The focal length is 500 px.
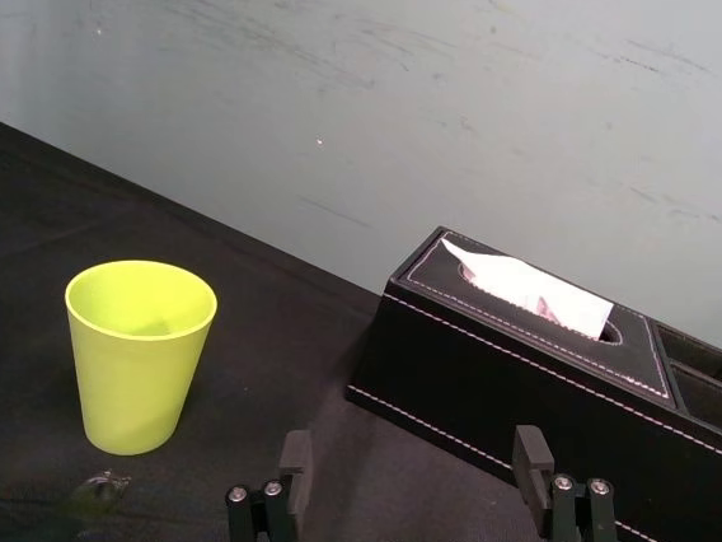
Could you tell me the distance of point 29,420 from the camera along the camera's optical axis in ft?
0.834

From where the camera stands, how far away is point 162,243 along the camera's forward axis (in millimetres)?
437

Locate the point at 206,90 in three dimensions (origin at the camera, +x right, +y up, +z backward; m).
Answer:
(-0.230, 0.268, -0.760)

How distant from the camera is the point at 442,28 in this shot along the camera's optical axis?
61.6 cm

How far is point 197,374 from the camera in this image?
31.5 centimetres

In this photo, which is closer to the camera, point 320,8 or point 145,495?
point 145,495

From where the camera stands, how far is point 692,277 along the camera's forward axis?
60.3 cm

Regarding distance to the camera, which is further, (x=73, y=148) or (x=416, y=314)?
(x=73, y=148)

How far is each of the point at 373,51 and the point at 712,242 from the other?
1.586ft

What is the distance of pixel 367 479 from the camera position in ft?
0.925

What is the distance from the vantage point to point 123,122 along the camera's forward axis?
0.835m

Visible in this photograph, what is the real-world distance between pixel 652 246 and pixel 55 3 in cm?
94.7

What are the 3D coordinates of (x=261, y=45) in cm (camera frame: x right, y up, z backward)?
(-13.8, 31.4, -70.6)

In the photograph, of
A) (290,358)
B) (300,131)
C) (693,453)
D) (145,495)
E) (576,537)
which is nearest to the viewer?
(576,537)

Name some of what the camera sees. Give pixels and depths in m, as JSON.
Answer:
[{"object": "black tissue box", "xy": [540, 389], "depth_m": 0.279}, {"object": "yellow-green cup", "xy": [143, 350], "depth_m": 0.210}]

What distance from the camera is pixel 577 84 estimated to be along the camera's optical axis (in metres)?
0.582

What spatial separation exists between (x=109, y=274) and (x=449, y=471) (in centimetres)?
22.2

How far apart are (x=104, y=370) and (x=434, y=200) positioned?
0.536 metres
